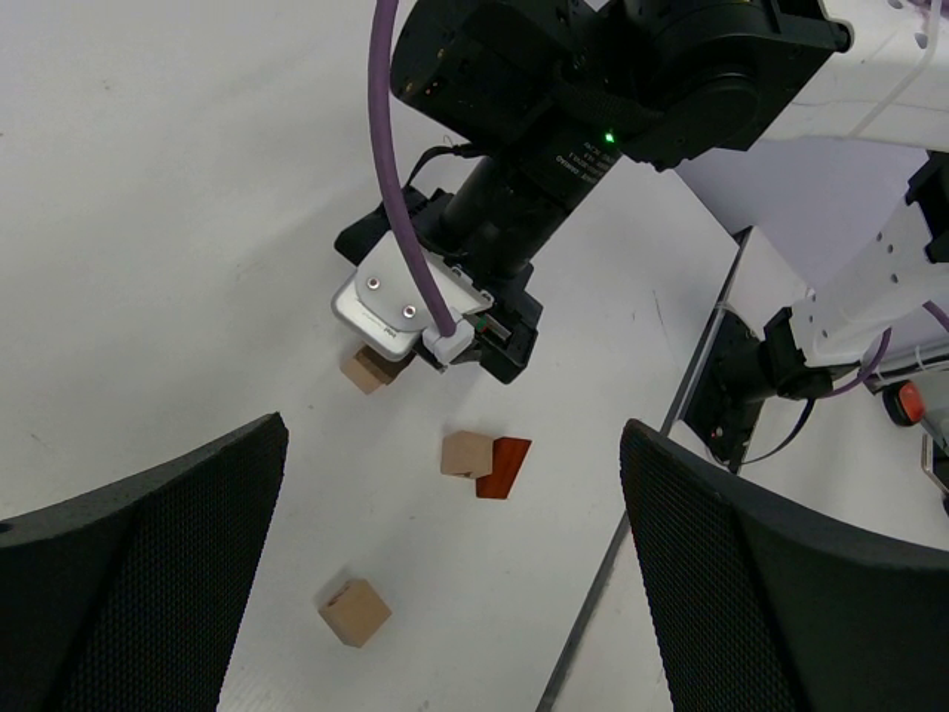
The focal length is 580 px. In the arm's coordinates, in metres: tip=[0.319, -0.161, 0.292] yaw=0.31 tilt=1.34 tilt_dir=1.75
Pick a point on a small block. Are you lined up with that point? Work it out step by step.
Small block: pixel (353, 614)
Spot straight below the gripper: (253, 539)
Error right in the picture ~ 0.065 m
Error up in the picture ~ -0.044 m
Picture right, in the arm's axes = (cos(yaw), sin(yaw)) = (cos(0.31), sin(0.31)) = (0.952, 0.305)
Picture up, in the arm's axes = (-sin(yaw), cos(yaw)) = (-0.305, 0.952)
Move = error right * picture right + error up * picture up = 0.065 * (0.952, 0.305) + (-0.044) * (-0.305, 0.952) = (0.075, -0.022) m
Goal = tip + move = (0.319, -0.161) + (0.075, -0.022) = (0.394, -0.183) m
Distance to move = sqrt(0.075**2 + (-0.022)**2) = 0.078 m
Lined up (within 0.02 m)? 0.078 >= 0.02, so no
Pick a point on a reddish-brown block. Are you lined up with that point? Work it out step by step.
Reddish-brown block: pixel (496, 485)
Spot straight below the gripper: (253, 539)
Error right in the picture ~ 0.181 m
Error up in the picture ~ 0.054 m
Picture right, in the arm's axes = (cos(yaw), sin(yaw)) = (cos(0.31), sin(0.31)) = (0.952, 0.305)
Picture up, in the arm's axes = (-sin(yaw), cos(yaw)) = (-0.305, 0.952)
Move = error right * picture right + error up * picture up = 0.181 * (0.952, 0.305) + 0.054 * (-0.305, 0.952) = (0.156, 0.107) m
Goal = tip + move = (0.319, -0.161) + (0.156, 0.107) = (0.475, -0.054) m
Distance to move = sqrt(0.156**2 + 0.107**2) = 0.189 m
Lined up (within 0.02 m)? 0.189 >= 0.02, so no
